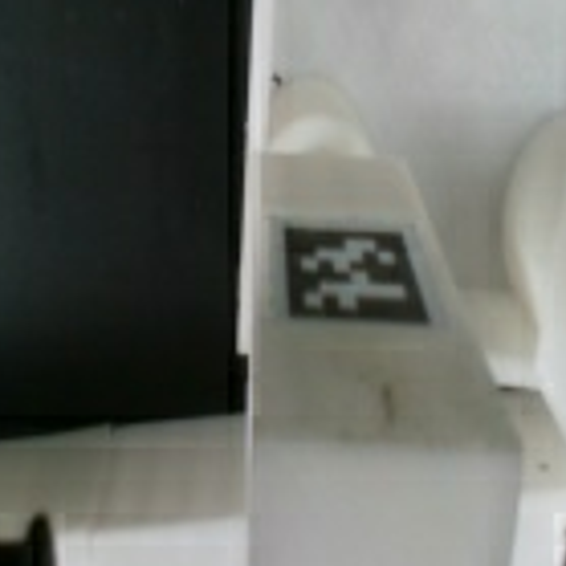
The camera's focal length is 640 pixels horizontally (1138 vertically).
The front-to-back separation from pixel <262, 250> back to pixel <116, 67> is 0.06 m.
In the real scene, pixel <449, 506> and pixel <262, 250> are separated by 0.04 m, point to point.
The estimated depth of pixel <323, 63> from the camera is 0.16 m.
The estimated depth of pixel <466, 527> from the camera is 0.07 m.
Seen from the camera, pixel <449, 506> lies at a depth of 0.07 m.
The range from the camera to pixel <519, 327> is 0.15 m.
